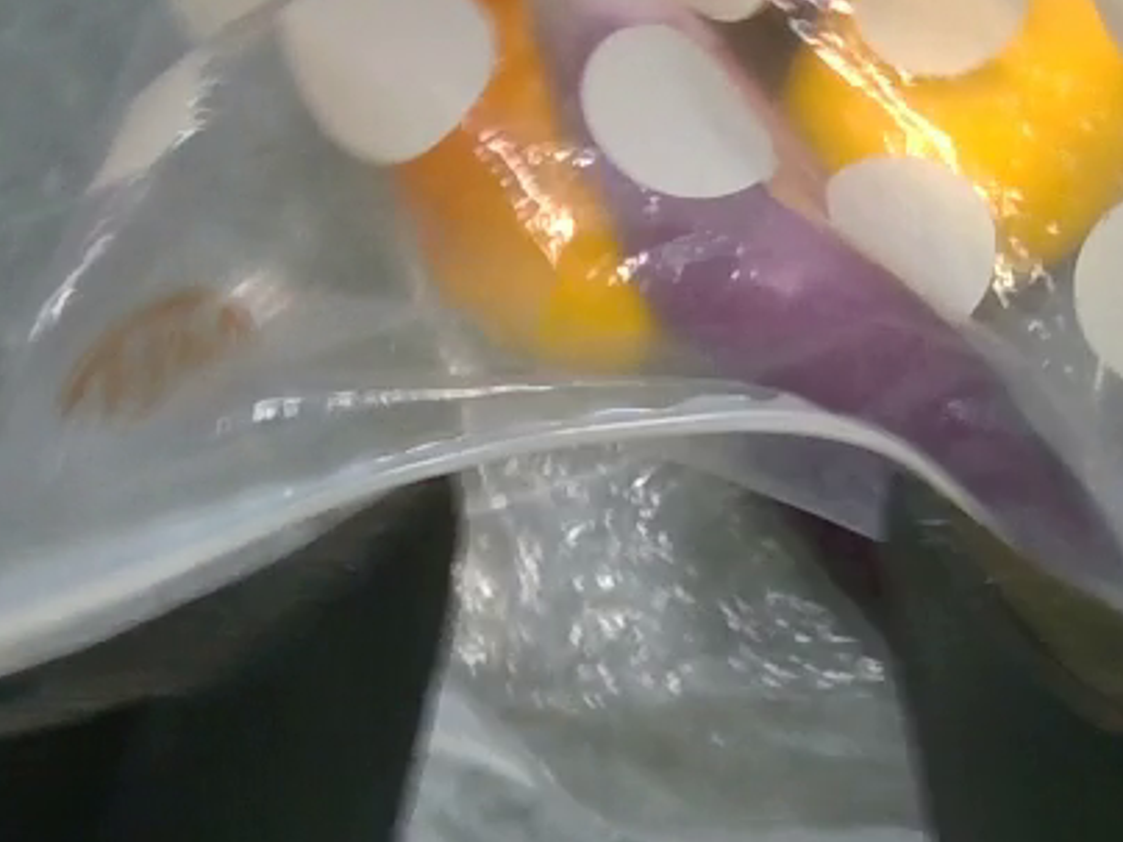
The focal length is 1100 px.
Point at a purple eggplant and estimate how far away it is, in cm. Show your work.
Position in the image: (754, 284)
Opposite edges: (671, 329), (818, 214)
Apparent span = √((818 - 671)² + (329 - 214)²) = 187 px
Actual span ≈ 2.8 cm
Depth = focal length × actual span / apparent span = 1100 × 2.8 / 187 = 16.5 cm
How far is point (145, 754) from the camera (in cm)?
7.1
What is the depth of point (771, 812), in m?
0.23
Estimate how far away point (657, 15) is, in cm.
16.3
